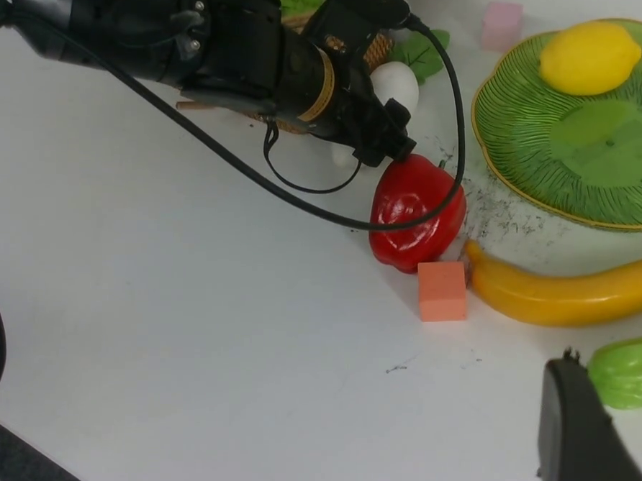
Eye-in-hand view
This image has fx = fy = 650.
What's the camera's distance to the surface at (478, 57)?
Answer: Depth: 68.0 centimeters.
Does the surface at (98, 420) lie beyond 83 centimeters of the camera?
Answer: No.
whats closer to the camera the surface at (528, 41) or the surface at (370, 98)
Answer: That's the surface at (370, 98).
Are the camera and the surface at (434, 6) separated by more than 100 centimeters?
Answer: No.
